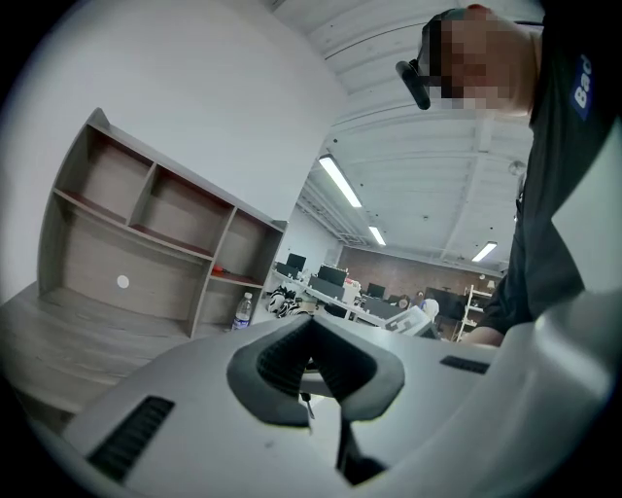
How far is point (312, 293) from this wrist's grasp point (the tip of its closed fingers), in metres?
2.948

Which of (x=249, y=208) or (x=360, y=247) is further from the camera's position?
(x=360, y=247)

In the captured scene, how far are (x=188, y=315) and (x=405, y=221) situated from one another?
4167 mm

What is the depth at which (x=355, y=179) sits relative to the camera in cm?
262.5

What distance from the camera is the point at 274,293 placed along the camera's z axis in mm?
3068

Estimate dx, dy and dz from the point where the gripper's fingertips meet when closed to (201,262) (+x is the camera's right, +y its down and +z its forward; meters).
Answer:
(-0.461, 0.004, 0.408)

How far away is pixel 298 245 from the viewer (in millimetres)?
4537

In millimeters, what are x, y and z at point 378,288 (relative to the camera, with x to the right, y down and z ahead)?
(2210, 1354, 4626)

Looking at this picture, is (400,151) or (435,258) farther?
(435,258)

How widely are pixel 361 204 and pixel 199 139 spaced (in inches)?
103.15

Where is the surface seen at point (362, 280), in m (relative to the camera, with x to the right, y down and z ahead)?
(1.768, 1.166, 5.077)

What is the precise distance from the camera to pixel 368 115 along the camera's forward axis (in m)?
1.330

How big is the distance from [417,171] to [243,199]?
2477mm

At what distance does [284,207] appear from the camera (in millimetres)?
817

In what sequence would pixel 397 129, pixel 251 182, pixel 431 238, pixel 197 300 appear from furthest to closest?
pixel 431 238 > pixel 397 129 > pixel 251 182 > pixel 197 300

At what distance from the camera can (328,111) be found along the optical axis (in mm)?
950

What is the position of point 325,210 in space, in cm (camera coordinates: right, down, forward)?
(36.9, -112.3, 430.8)

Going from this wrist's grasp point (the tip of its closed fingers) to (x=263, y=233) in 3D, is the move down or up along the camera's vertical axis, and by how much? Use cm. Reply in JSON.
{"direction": "up", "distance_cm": 12.5}

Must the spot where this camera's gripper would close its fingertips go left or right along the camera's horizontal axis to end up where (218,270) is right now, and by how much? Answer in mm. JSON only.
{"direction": "left", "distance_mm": 391}

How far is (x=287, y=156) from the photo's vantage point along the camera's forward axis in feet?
2.503

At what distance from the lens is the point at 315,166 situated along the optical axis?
2533mm

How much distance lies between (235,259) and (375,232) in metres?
3.874

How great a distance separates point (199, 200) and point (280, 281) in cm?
360.1

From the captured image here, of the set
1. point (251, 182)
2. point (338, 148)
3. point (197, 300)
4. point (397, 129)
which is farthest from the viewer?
point (338, 148)

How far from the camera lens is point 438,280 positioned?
12.603ft

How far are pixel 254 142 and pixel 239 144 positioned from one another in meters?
0.080

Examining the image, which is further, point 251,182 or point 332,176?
point 332,176
